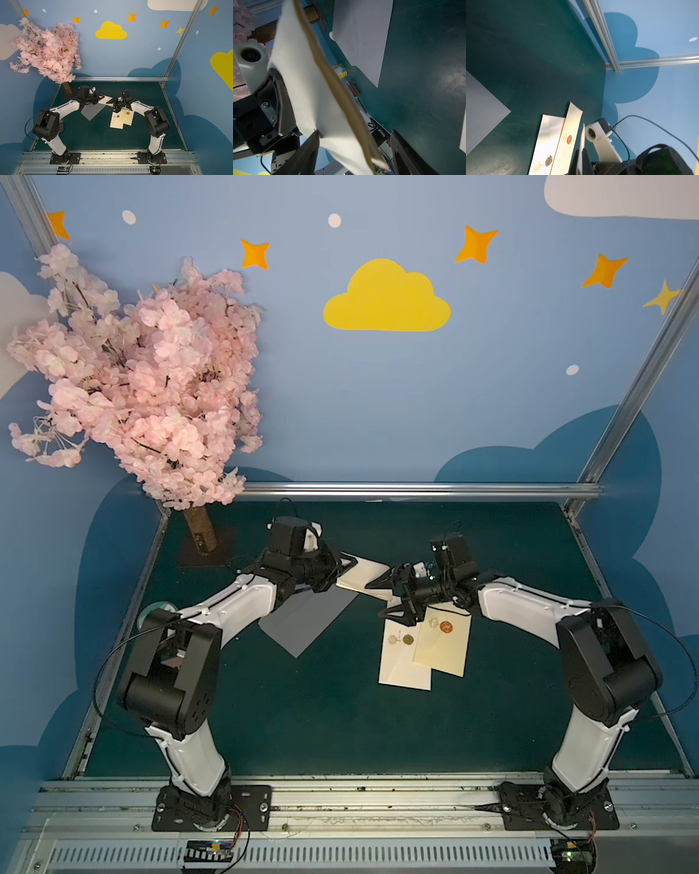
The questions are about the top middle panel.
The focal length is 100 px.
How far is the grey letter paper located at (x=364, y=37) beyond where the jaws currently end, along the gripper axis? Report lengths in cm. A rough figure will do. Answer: roughly 18 cm
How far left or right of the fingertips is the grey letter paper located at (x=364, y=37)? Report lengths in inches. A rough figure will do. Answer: right: 1 in
